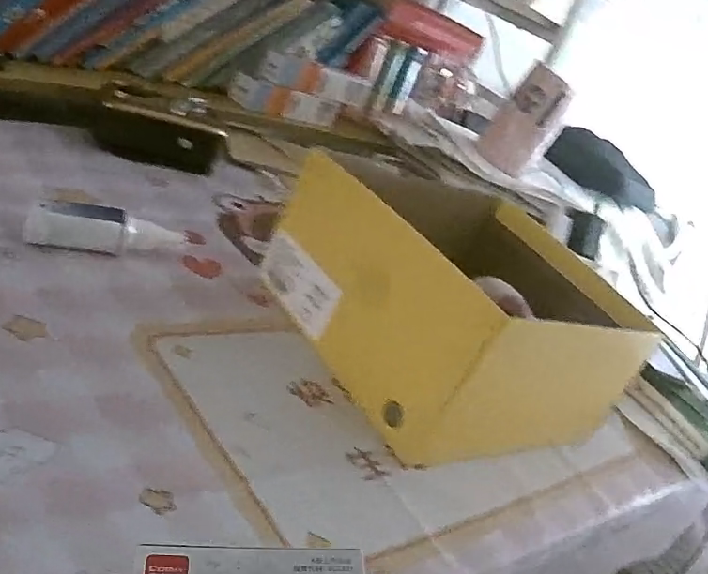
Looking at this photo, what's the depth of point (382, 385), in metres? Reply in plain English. About 0.446 m from the camera.
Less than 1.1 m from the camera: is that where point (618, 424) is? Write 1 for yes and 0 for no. 1
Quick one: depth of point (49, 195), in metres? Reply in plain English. It's 0.535 m away.
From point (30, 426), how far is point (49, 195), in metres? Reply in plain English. Roughly 0.280 m in a straight line.
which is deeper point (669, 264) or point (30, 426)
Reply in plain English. Point (669, 264) is the more distant one.
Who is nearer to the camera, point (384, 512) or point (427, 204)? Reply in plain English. Point (384, 512), I think.
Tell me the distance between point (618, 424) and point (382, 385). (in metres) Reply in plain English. That's roughly 0.321 m.
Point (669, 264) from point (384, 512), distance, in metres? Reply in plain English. Around 1.772 m, point to point.
